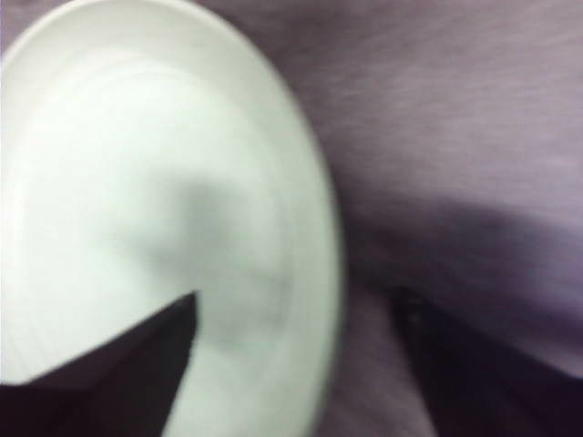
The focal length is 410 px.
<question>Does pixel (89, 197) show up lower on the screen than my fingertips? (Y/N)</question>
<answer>N.</answer>
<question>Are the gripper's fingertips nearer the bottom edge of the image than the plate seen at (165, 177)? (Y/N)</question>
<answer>Y.</answer>
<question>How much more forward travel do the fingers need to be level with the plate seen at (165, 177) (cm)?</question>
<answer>Roughly 5.1 cm.</answer>
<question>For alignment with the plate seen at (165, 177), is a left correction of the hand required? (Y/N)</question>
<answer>Y</answer>
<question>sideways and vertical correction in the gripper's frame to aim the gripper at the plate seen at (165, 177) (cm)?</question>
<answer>Left by 5.5 cm, then up by 2.8 cm.</answer>
